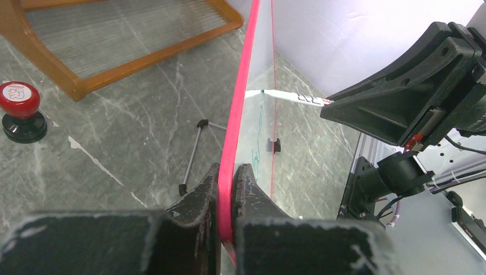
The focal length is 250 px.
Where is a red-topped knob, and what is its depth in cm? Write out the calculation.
Pixel: (19, 95)
Endpoints: (20, 82), (20, 118)
Apparent span = 118 - 82 = 36 px
Real span ≈ 3.8 cm
Depth = focal length * real span / apparent span = 250 * 3.8 / 36 = 26.4 cm
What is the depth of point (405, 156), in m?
0.489
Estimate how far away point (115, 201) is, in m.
0.316
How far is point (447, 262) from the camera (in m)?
0.604
